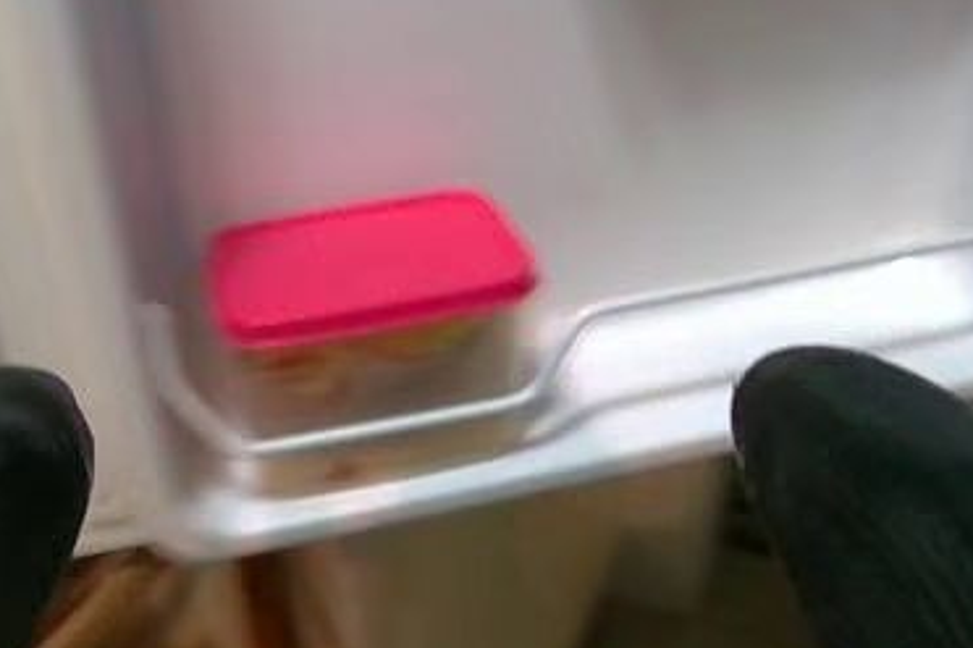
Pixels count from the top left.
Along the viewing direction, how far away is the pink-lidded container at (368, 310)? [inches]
about 10.2 in
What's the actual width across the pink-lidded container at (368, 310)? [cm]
about 7.9 cm
